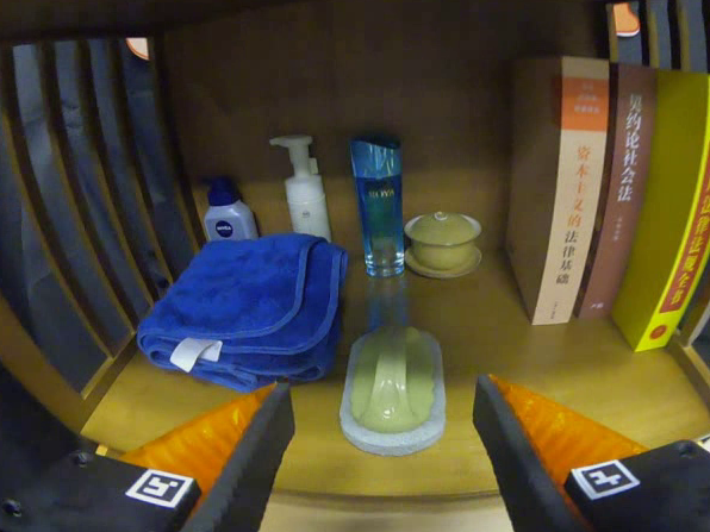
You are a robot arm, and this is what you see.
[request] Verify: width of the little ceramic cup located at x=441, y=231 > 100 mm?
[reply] no
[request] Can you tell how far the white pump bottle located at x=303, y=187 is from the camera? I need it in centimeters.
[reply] 44.5 cm
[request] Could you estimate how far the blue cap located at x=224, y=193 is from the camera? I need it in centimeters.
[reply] 45.6 cm
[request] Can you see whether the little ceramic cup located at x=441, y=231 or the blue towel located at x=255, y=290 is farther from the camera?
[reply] the little ceramic cup
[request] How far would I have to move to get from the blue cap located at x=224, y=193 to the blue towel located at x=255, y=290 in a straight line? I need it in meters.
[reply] 0.191 m
